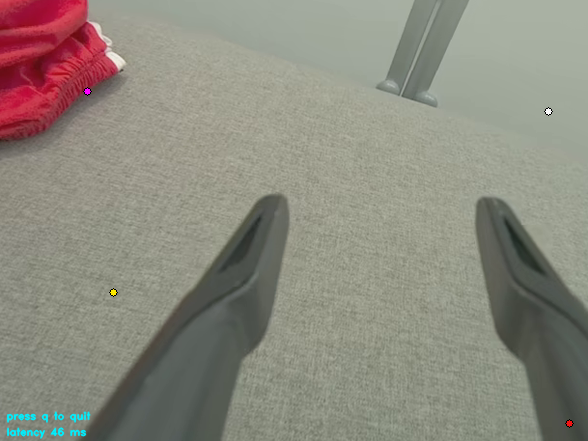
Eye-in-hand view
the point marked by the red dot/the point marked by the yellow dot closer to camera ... the point marked by the red dot
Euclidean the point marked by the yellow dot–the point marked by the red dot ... 8 in
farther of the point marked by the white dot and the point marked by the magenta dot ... the point marked by the white dot
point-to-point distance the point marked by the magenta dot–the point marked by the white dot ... 28 in
